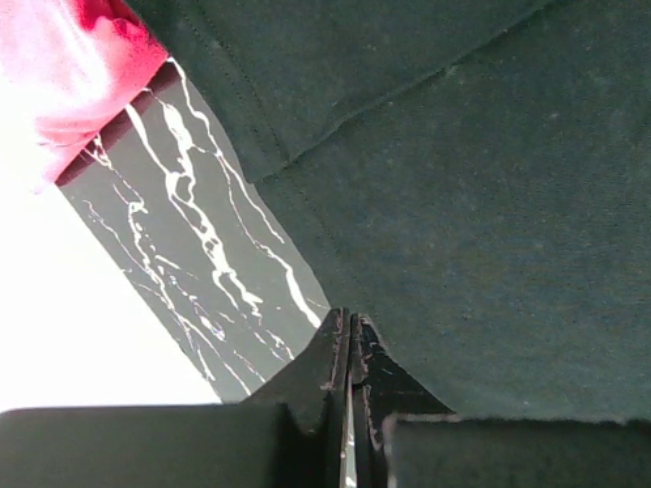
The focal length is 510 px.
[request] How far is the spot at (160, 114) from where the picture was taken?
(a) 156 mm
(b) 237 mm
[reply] b
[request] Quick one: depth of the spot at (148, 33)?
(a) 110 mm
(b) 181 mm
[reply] b
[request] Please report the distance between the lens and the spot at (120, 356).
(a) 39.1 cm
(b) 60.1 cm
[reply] a
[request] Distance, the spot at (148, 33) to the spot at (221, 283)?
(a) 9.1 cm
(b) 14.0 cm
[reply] b
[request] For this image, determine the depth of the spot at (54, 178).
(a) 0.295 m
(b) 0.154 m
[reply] a
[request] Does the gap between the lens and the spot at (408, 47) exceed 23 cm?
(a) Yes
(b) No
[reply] b
